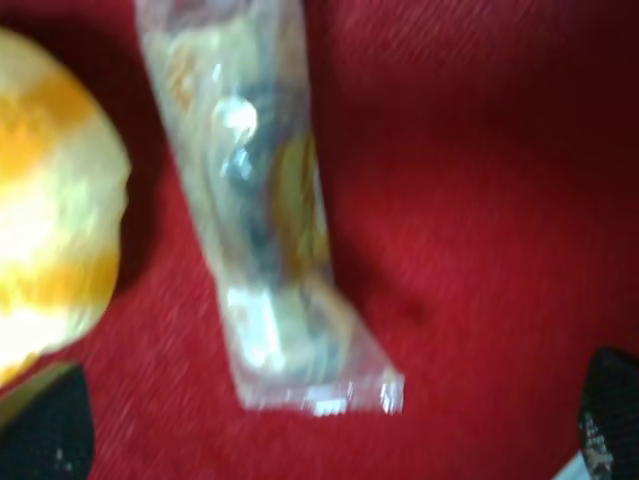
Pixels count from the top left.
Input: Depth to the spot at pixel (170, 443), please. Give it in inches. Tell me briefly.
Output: Approximately 8.2 inches.
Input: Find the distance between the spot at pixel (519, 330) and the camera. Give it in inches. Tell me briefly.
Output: I'd estimate 8.4 inches.
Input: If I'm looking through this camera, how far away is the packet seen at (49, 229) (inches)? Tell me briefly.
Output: It's about 6.0 inches away.
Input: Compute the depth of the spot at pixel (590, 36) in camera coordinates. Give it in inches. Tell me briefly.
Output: 7.4 inches, roughly.
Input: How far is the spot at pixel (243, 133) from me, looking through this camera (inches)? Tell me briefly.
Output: It's roughly 5.9 inches from the lens.
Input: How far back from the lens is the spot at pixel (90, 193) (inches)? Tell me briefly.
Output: Approximately 6.2 inches.
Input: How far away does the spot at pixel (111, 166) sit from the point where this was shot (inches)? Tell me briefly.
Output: Estimated at 6.4 inches.
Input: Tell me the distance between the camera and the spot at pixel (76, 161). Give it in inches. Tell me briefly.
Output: 6.0 inches, roughly.
